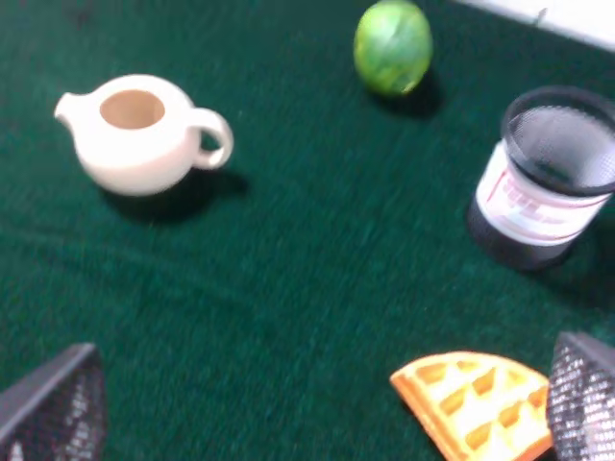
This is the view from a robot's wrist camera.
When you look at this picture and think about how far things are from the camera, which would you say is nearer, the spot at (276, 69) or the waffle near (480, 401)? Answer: the waffle near (480, 401)
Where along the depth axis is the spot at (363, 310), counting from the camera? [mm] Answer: about 407 millimeters
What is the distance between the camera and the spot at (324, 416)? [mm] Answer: about 366 millimeters
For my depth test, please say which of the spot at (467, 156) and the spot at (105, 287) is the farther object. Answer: the spot at (467, 156)
